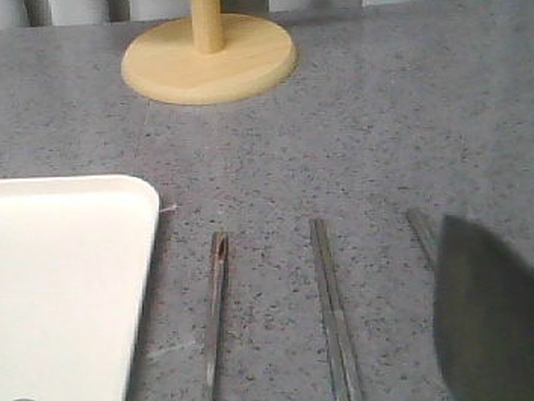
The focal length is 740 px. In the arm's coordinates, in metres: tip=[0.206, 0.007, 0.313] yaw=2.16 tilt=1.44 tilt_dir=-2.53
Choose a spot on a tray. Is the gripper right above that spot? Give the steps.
Tray: pixel (64, 245)
Spot straight below the gripper: below the image
Error right in the image ≈ -0.114 m
Error up in the image ≈ 0.258 m
Image right, in the arm's axes = (cos(yaw), sin(yaw)) = (cos(2.16), sin(2.16)) = (-0.556, 0.831)
Image up, in the arm's axes = (-sin(yaw), cos(yaw)) = (-0.831, -0.556)
Move = error right × image right + error up × image up = -0.114 × (-0.556, 0.831) + 0.258 × (-0.831, -0.556) = (-0.151, -0.238) m
Goal = tip + move = (0.206, 0.007) + (-0.151, -0.238) = (0.055, -0.231) m
Length of the move = √((-0.151)² + (-0.238)²) = 0.282 m
Lined up (within 0.02 m)? 0.282 ≥ 0.02, so no
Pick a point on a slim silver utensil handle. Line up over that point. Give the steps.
Slim silver utensil handle: pixel (220, 242)
Spot straight below the gripper: below the image
Error right in the image ≈ -0.022 m
Error up in the image ≈ 0.250 m
Image right, in the arm's axes = (cos(yaw), sin(yaw)) = (cos(2.16), sin(2.16)) = (-0.556, 0.831)
Image up, in the arm's axes = (-sin(yaw), cos(yaw)) = (-0.831, -0.556)
Move = error right × image right + error up × image up = -0.022 × (-0.556, 0.831) + 0.250 × (-0.831, -0.556) = (-0.196, -0.157) m
Goal = tip + move = (0.206, 0.007) + (-0.196, -0.157) = (0.010, -0.150) m
Length of the move = √((-0.196)² + (-0.157)²) = 0.251 m
Already lined up (within 0.02 m)? 0.251 ≥ 0.02, so no
